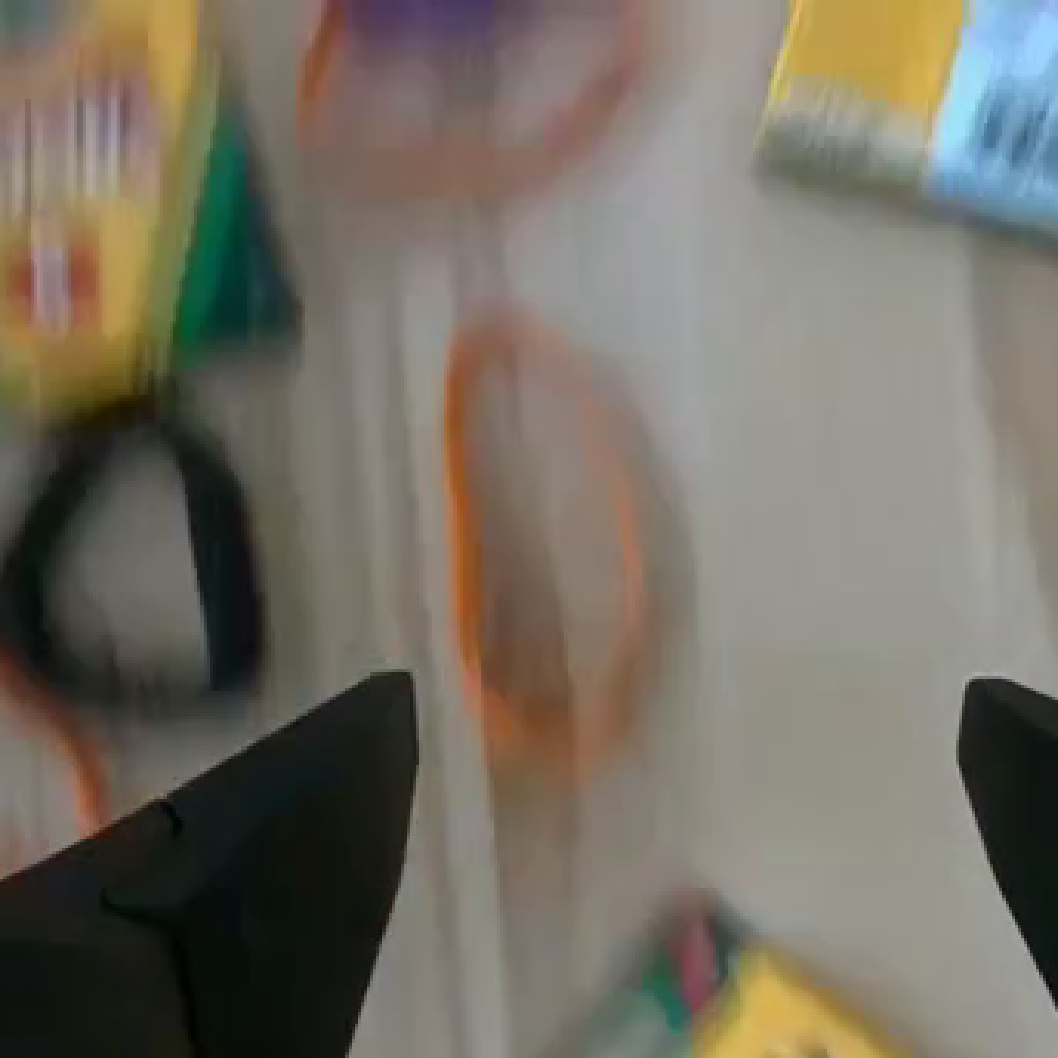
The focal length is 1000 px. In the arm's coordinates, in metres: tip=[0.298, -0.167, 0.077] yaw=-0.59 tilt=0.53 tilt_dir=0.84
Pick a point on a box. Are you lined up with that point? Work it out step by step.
Box: pixel (20, 124)
Spot straight below the gripper: (623, 737)
Error right in the image ~ -0.107 m
Error up in the image ~ 0.106 m
Image right, in the arm's axes = (cos(yaw), sin(yaw)) = (cos(-0.59), sin(-0.59)) = (0.831, -0.556)
Image up, in the arm's axes = (-sin(yaw), cos(yaw)) = (0.556, 0.831)
Move = error right * image right + error up * image up = -0.107 * (0.831, -0.556) + 0.106 * (0.556, 0.831) = (-0.030, 0.148) m
Goal = tip + move = (0.298, -0.167) + (-0.030, 0.148) = (0.268, -0.019) m
Distance to move = sqrt((-0.030)**2 + 0.148**2) = 0.151 m
Lined up (within 0.02 m)? 0.151 >= 0.02, so no
